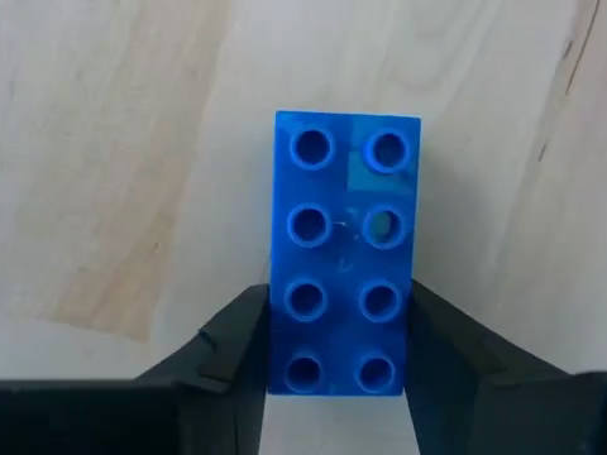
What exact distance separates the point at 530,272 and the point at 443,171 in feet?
0.13

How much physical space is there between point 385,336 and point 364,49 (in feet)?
0.24

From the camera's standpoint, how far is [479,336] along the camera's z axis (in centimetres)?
7.5

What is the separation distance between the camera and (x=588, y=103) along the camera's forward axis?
11.4 centimetres

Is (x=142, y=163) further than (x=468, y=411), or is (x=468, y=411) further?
(x=142, y=163)

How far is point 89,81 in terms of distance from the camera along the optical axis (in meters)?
0.10

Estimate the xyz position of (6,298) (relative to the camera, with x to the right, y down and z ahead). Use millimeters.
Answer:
(-76, 18, 103)

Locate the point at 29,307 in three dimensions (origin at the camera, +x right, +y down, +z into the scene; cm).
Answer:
(-7.1, 2.1, 10.3)

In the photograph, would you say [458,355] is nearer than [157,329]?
Yes

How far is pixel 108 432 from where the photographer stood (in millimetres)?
35

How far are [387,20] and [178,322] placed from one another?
9.6cm

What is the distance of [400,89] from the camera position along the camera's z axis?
108 mm

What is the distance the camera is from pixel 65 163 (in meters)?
0.10

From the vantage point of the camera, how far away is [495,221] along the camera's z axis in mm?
114

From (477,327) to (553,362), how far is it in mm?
61

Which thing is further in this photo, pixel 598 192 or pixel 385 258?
pixel 598 192

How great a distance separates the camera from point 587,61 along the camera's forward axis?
11.3 cm

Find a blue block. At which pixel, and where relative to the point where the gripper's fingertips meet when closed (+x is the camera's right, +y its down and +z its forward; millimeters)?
[344, 240], offset (1, -17, -22)
